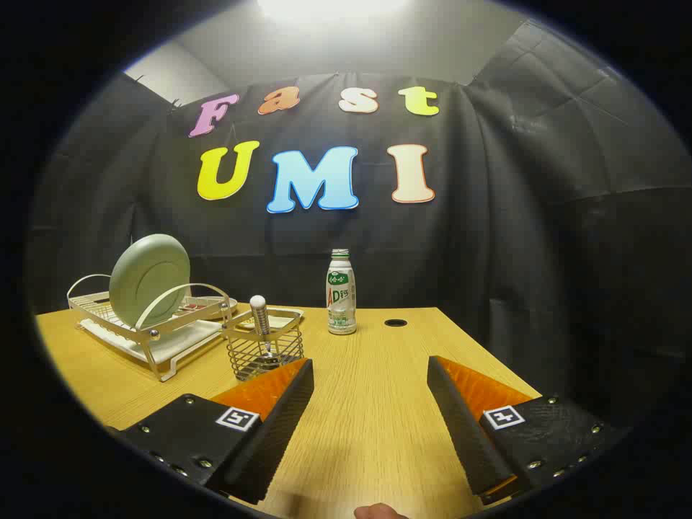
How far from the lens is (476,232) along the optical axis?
77.0 centimetres

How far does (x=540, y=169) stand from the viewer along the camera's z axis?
512mm

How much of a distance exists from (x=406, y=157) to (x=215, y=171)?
2.699ft

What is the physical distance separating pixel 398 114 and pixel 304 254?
0.809m

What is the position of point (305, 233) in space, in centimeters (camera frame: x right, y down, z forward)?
(-14.9, -10.6, 84.6)

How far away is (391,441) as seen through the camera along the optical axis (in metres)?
0.144

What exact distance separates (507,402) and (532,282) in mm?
704

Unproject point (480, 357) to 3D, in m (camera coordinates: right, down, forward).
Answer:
(0.202, 0.173, 0.289)

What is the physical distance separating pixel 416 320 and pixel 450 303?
32.0 cm

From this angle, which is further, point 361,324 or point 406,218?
point 406,218

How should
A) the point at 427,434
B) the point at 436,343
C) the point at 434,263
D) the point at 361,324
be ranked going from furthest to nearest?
the point at 434,263
the point at 361,324
the point at 436,343
the point at 427,434

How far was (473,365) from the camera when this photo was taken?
10.61 inches

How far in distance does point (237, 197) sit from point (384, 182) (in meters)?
0.588

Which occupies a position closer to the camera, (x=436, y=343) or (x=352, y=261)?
(x=436, y=343)

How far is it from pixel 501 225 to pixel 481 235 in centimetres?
8.9

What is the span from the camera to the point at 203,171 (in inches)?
34.57

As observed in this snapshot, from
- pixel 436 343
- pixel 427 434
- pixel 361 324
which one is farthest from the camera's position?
pixel 361 324

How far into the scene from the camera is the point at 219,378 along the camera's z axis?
0.256m

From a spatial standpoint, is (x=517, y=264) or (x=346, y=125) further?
(x=346, y=125)

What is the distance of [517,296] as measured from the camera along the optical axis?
0.612 m

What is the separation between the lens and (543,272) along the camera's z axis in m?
0.526

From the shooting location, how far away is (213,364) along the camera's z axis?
0.297 m

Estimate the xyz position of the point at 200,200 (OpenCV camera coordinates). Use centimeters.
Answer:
(-65.5, -30.4, 87.3)
